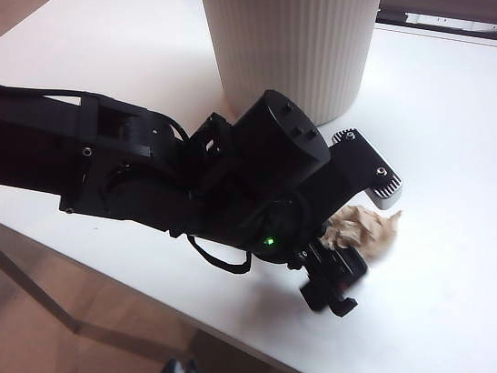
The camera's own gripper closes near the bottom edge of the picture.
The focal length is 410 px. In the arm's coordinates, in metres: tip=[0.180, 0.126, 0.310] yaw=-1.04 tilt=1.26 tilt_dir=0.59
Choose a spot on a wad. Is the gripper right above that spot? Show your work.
Wad: at (363, 230)
Where the gripper would land: below the picture
Error right in the picture ≈ 0.106 m
Error up in the picture ≈ 0.221 m
Picture right, in the arm's axes = (cos(yaw), sin(yaw)) = (cos(-1.04), sin(-1.04)) = (0.506, -0.862)
Picture up, in the arm's axes = (-sin(yaw), cos(yaw)) = (0.862, 0.506)
Move = error right × picture right + error up × picture up = 0.106 × (0.506, -0.862) + 0.221 × (0.862, 0.506) = (0.244, 0.020) m
New position = tip + move = (0.180, 0.126) + (0.244, 0.020) = (0.424, 0.146) m
Distance to move = √(0.244² + 0.020²) = 0.245 m
Lined up (within 0.02 m)? 0.245 ≥ 0.02, so no
